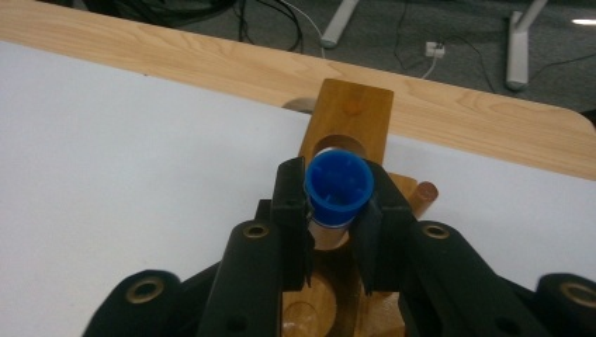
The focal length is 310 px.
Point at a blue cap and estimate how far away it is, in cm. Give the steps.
Position in the image: (340, 181)
Endpoints: (329, 150), (350, 219)
Span in pixels = √((350 - 329)² + (219 - 150)²) = 72 px
True span ≈ 2.1 cm
Distance = focal length · true span / span in pixels = 310 · 2.1 / 72 = 9.0 cm
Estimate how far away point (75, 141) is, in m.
0.24
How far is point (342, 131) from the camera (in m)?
0.13
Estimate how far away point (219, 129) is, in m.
0.25
